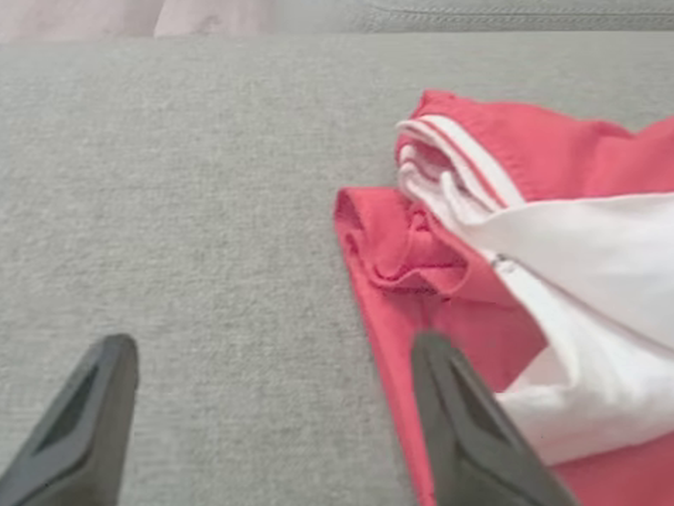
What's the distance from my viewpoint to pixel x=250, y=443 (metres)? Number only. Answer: 0.152
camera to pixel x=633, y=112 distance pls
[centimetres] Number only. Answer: 28.9
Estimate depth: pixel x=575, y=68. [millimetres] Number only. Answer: 335
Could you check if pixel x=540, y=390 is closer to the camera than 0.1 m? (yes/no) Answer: no
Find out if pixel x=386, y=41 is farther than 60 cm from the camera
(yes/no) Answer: no
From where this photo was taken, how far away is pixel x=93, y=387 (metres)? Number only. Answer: 0.089
